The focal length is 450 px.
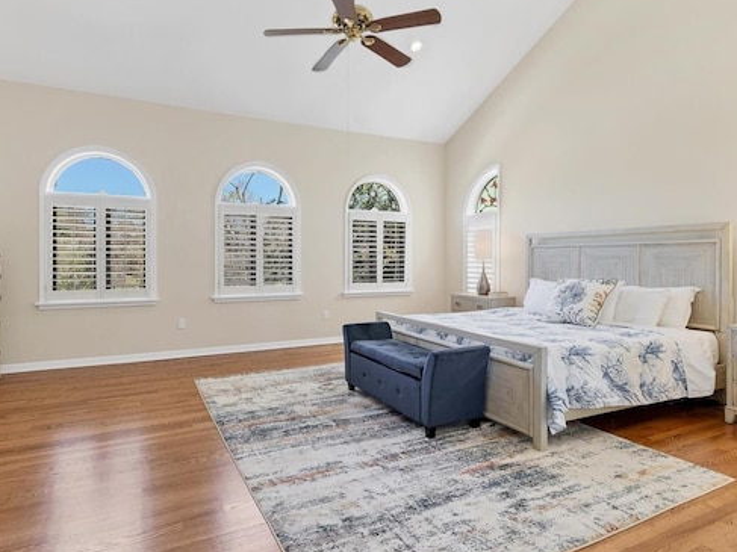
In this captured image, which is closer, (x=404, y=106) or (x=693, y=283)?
(x=693, y=283)

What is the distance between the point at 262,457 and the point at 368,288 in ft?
13.9

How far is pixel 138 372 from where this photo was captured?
4813 millimetres

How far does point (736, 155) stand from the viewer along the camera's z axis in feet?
13.4

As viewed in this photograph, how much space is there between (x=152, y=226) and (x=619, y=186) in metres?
5.31

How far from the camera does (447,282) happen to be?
297 inches

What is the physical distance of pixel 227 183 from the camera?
5.85 meters

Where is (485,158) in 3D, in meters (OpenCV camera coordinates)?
(1.68, -1.73, 6.73)

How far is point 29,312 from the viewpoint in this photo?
4.76 meters

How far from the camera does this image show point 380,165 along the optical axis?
22.8 ft

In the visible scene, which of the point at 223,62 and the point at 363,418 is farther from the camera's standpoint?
the point at 223,62

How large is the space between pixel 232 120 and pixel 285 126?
73 centimetres

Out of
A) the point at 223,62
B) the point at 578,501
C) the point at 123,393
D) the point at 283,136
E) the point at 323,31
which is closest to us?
the point at 578,501

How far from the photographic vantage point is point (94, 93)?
5.00 metres

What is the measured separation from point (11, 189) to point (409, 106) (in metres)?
5.01

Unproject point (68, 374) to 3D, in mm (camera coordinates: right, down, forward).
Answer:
(-3263, 1067, 4687)

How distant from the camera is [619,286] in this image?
4462 millimetres

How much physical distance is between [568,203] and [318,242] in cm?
325

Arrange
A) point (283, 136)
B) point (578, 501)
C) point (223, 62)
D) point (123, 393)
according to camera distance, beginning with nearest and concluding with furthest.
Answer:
point (578, 501) < point (123, 393) < point (223, 62) < point (283, 136)

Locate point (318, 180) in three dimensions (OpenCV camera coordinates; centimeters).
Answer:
(-74, -138, 646)

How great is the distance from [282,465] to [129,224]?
12.6ft

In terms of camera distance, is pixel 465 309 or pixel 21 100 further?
pixel 465 309

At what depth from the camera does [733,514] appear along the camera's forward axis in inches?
94.3
